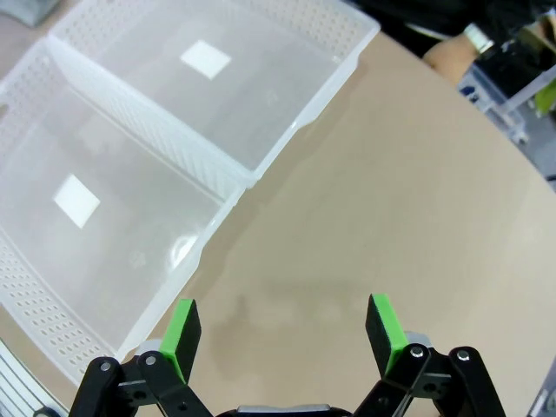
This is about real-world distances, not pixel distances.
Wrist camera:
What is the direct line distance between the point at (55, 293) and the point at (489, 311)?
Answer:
Around 48.7 cm, point to point.
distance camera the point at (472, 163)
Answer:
Its depth is about 33.8 cm.
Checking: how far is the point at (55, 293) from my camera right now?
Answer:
Somewhere near 26.2 cm.
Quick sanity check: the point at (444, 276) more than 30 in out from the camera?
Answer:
no
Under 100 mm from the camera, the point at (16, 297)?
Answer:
no
